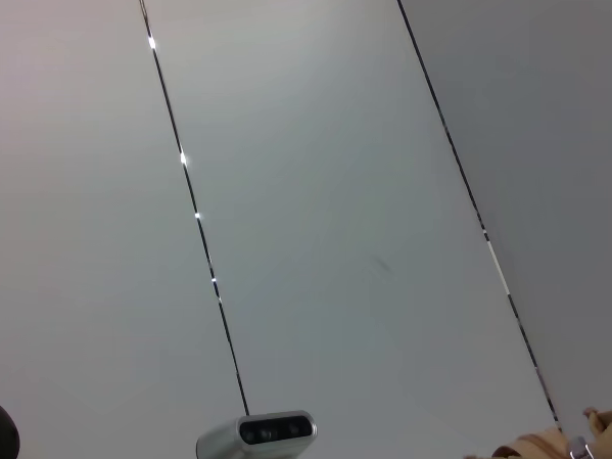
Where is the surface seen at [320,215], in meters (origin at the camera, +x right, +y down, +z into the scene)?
(0.020, -0.020, 0.866)

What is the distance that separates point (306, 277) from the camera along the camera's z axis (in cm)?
83.8

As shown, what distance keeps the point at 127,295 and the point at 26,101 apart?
294 millimetres

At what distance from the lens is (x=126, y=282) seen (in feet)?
2.610

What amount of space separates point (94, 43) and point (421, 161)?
0.494m

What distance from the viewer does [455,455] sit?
31.64 inches

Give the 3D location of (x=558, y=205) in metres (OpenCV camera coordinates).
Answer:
(0.306, -0.028, 0.755)

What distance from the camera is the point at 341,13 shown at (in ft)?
3.171

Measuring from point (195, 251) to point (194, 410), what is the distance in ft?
0.663

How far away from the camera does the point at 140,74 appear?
879mm

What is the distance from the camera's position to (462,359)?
2.758 ft

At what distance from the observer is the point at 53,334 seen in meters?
0.763

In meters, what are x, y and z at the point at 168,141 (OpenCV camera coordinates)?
(-0.190, -0.121, 0.858)

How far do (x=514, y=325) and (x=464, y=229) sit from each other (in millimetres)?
150

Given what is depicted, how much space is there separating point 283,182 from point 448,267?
0.261 m

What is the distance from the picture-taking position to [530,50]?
29.72 inches

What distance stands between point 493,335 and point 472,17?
43.2cm

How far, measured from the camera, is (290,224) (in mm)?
856
